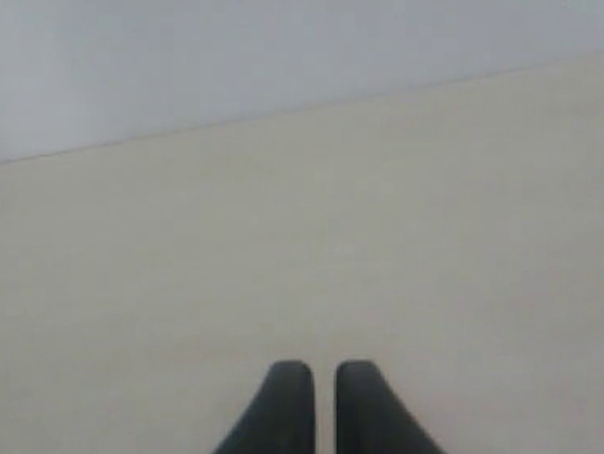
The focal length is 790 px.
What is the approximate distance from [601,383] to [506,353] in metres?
0.048

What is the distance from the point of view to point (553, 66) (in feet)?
2.203

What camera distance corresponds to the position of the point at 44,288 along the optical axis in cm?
51.8

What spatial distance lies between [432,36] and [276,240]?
0.796 feet

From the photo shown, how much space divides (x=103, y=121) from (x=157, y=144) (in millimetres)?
46

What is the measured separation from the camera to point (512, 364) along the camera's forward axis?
39.0 centimetres

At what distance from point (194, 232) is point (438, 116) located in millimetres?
221

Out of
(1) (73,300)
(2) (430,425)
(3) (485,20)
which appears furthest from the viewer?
(3) (485,20)

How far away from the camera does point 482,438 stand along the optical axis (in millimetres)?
356

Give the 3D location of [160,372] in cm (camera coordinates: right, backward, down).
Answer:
(-7.7, -43.1, 7.9)

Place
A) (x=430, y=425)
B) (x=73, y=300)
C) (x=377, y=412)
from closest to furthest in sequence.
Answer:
1. (x=377, y=412)
2. (x=430, y=425)
3. (x=73, y=300)

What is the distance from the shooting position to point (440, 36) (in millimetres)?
647

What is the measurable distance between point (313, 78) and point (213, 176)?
126mm

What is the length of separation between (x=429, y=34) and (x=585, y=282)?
0.948 feet

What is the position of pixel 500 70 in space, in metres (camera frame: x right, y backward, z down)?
(0.168, -0.671, -0.133)

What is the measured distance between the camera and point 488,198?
517 millimetres

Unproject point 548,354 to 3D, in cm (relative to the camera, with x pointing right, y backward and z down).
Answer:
(12.3, -39.2, 6.4)

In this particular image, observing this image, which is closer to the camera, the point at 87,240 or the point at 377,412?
the point at 377,412

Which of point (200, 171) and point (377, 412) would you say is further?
point (200, 171)

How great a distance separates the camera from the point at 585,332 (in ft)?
1.312

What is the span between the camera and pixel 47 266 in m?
0.539

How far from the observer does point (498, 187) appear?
527 millimetres

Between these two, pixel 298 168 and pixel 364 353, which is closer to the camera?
pixel 364 353
